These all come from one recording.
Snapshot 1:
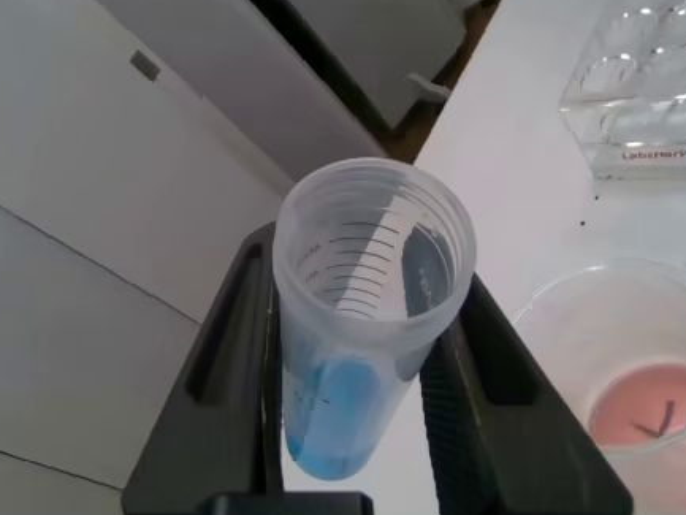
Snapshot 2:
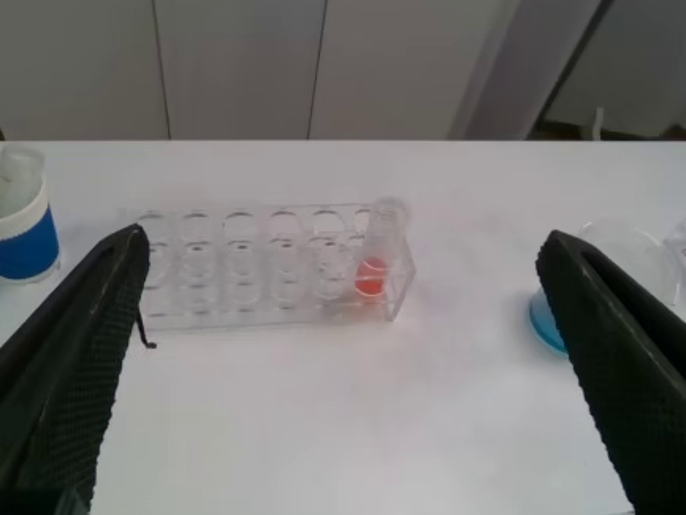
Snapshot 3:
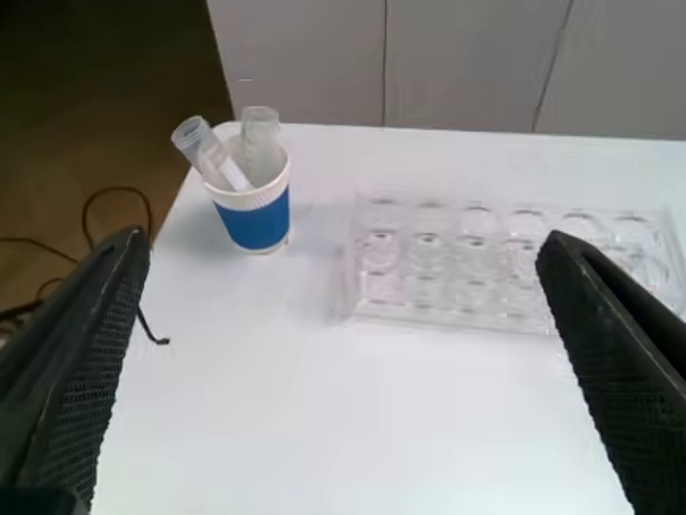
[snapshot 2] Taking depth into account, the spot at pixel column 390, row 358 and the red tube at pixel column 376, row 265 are 83 millimeters apart.
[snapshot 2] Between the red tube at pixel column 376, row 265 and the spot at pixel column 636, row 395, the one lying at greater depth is the red tube at pixel column 376, row 265.
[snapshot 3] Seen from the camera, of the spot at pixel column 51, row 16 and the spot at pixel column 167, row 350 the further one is the spot at pixel column 51, row 16.
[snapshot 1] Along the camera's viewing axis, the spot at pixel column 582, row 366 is 301 millimeters out.
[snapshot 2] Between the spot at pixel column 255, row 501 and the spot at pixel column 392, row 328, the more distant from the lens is the spot at pixel column 392, row 328.
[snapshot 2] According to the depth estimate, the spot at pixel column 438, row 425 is 413 millimeters from the camera.
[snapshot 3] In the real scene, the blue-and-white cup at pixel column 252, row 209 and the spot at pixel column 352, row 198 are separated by 130 millimeters, point to point.
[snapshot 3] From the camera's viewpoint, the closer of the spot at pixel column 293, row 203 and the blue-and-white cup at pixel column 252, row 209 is the blue-and-white cup at pixel column 252, row 209.
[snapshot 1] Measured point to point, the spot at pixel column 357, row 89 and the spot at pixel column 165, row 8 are 808 millimeters apart.
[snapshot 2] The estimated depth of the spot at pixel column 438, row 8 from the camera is 1074 millimeters.
